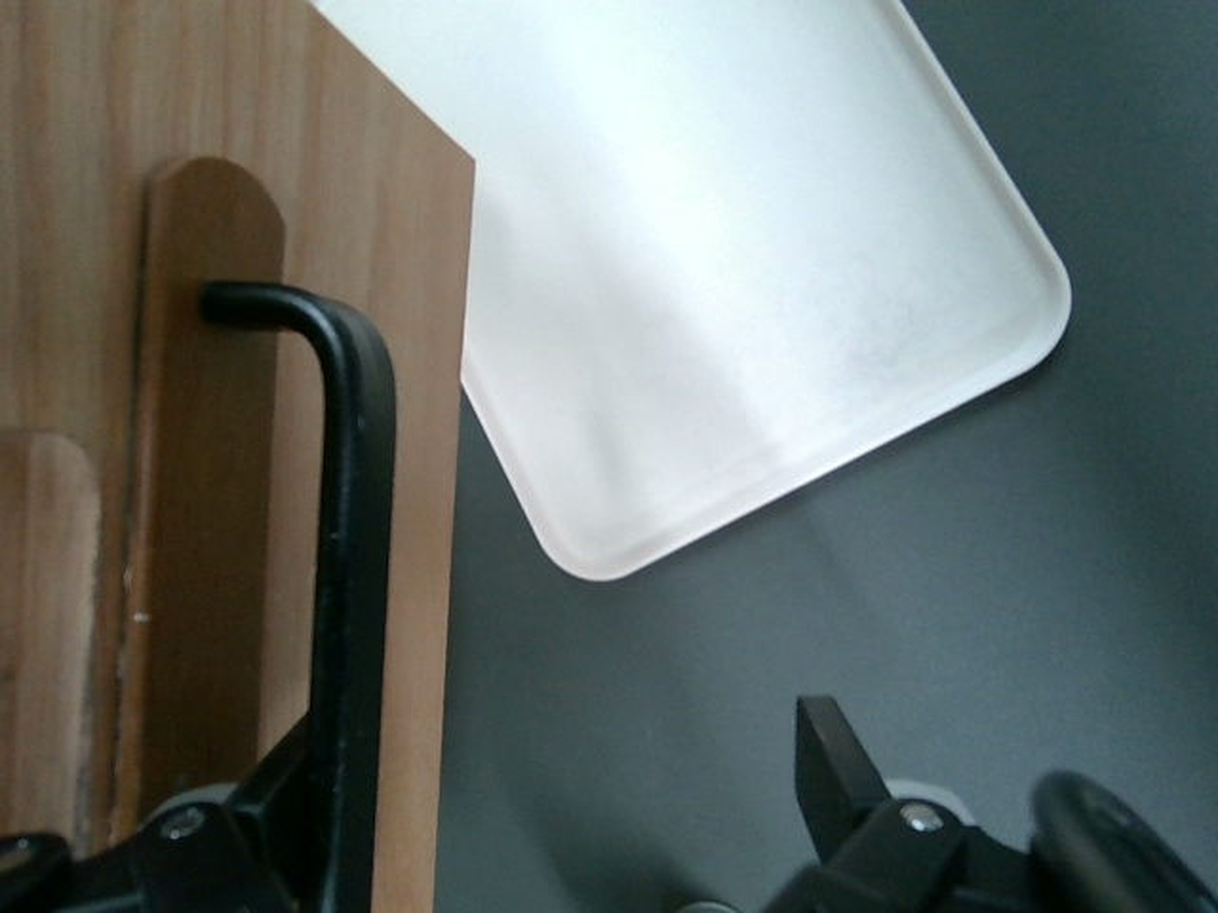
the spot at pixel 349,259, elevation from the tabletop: 8.3 in
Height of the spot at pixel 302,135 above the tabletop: 9.0 in
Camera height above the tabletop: 14.4 in
